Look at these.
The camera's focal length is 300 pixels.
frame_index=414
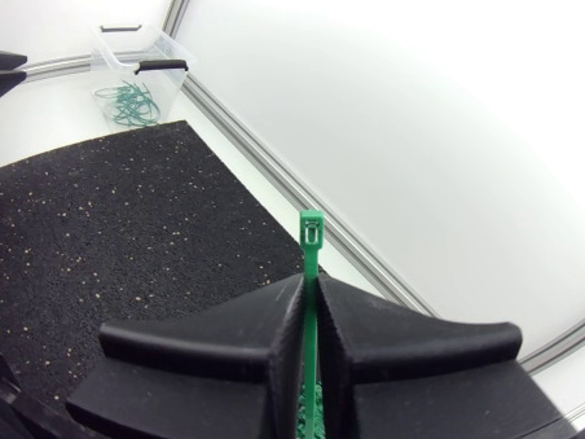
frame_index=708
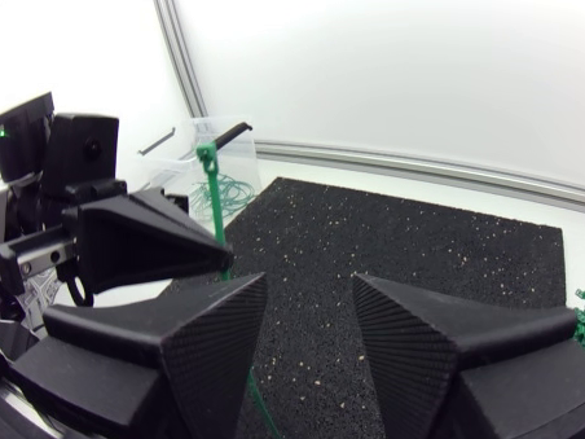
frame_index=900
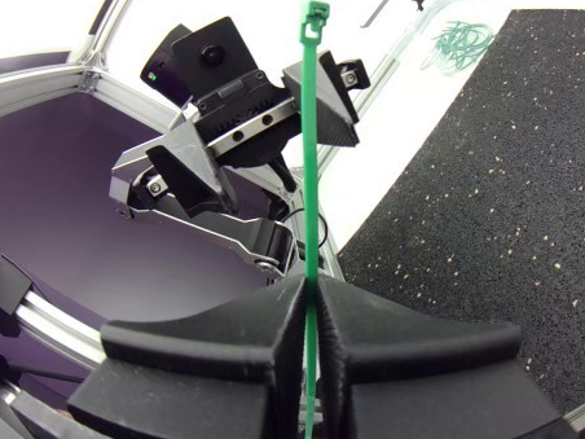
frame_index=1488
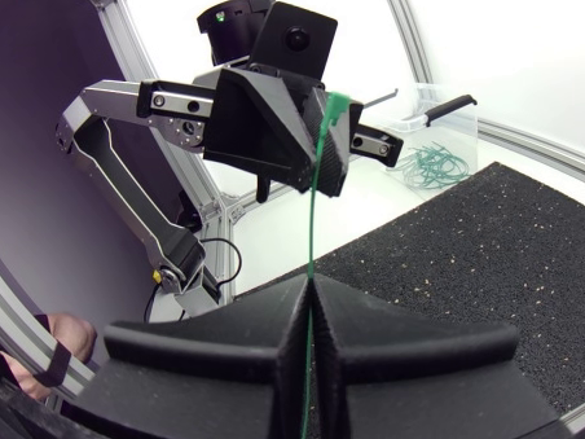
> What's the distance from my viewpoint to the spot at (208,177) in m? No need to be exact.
0.79 meters.
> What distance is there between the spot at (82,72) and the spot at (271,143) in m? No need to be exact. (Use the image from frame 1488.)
2.78 meters.
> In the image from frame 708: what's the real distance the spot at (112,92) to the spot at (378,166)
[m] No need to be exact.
0.71 meters.
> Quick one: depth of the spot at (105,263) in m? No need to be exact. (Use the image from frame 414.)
0.36 meters.
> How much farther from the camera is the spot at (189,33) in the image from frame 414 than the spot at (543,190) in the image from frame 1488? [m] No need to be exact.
0.37 meters.
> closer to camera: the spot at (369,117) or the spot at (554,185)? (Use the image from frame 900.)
The spot at (554,185).
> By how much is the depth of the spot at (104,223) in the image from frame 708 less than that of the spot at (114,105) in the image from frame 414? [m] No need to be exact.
0.37 meters.
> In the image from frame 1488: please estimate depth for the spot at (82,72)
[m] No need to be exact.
1.84 meters.
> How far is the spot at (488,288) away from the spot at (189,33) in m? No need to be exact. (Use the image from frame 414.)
1.04 meters.
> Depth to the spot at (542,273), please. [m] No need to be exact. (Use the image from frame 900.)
0.20 meters.
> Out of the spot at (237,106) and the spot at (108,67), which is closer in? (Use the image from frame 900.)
The spot at (237,106).
